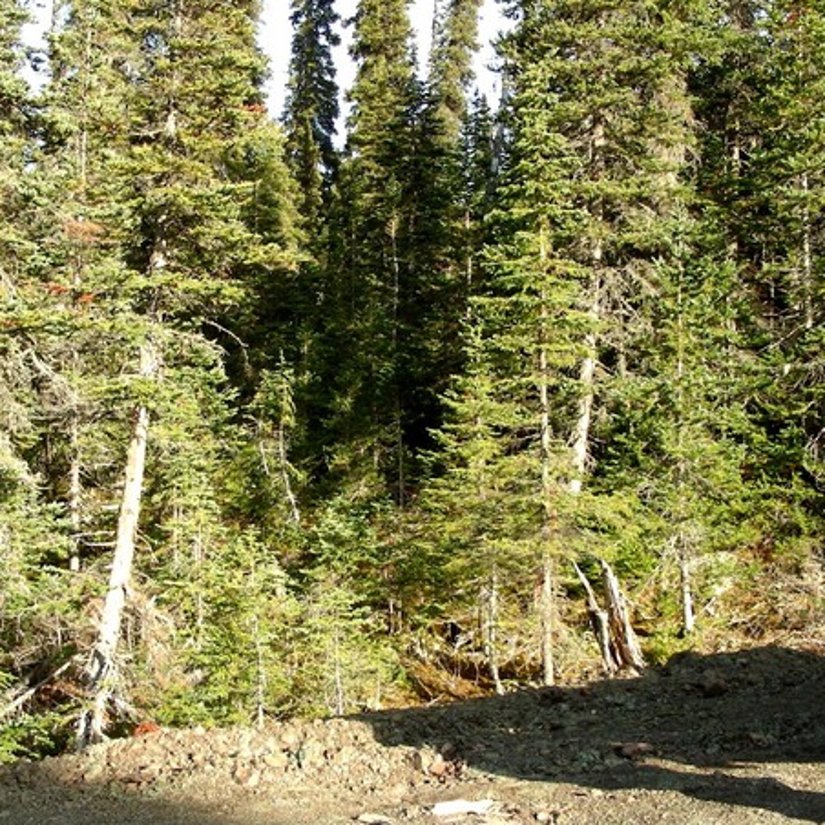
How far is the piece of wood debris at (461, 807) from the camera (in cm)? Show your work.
Edge pixels: (430, 809), (493, 804)
True size ≈ 35.0 cm
Apparent size = √((493 − 430)² + (809 − 804)²) = 63 px
Focal length ≈ 890 px
Depth = focal length × true size ÷ apparent size = 890 × 35.0 ÷ 63 = 494.4 cm
